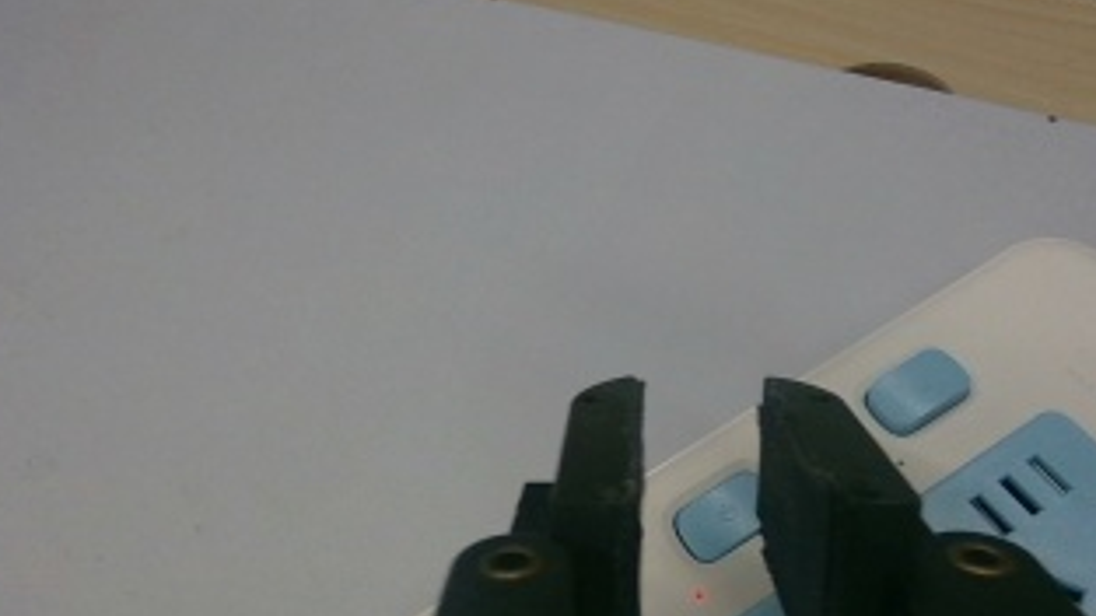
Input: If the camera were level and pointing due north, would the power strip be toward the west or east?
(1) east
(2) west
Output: (1)
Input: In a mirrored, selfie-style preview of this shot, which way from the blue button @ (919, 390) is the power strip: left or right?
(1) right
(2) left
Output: (2)
